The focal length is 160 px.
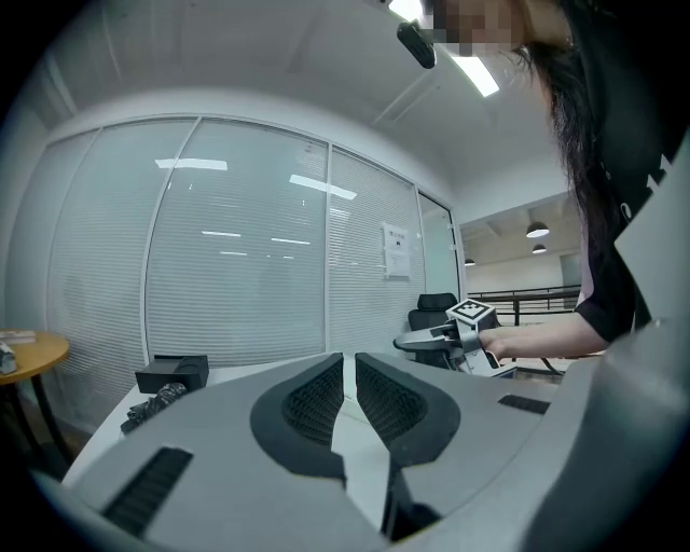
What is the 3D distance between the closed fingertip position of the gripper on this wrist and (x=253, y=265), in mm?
885

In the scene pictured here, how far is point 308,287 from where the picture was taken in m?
0.967

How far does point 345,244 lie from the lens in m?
1.119

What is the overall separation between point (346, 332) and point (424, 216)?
1511mm

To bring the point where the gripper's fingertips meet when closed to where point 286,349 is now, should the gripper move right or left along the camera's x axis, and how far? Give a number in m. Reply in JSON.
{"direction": "left", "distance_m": 0.351}

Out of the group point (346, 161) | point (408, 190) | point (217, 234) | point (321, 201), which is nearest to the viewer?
point (217, 234)

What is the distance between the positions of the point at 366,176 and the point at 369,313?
115.2 cm

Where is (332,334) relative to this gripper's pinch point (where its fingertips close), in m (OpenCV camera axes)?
(-0.096, 0.324, 0.898)

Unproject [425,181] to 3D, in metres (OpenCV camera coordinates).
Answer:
(0.982, -1.178, 1.745)

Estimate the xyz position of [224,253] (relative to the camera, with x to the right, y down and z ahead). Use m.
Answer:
(-0.645, -0.118, 0.745)

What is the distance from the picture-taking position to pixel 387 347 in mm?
1217

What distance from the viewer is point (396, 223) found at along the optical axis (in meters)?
1.395

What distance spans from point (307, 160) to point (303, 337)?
1.231m

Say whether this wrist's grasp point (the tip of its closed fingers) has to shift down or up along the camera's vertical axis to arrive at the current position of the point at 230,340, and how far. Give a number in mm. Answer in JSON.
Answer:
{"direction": "down", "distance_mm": 281}

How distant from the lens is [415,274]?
145.6 cm

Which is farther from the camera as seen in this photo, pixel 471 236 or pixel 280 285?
pixel 471 236

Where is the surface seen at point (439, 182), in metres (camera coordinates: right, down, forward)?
(1.312, -1.321, 1.933)

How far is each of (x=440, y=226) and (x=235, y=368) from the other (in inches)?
93.54

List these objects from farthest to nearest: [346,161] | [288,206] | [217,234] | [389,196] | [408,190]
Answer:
1. [408,190]
2. [389,196]
3. [346,161]
4. [288,206]
5. [217,234]

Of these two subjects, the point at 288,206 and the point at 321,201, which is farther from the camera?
the point at 321,201

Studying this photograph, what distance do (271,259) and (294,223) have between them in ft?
0.879

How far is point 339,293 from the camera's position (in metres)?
1.061

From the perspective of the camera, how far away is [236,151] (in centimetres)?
79.0

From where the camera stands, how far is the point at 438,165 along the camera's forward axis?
6.564ft

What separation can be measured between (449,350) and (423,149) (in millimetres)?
2707

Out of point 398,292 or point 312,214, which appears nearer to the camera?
point 312,214

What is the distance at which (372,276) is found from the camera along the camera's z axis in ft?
3.967
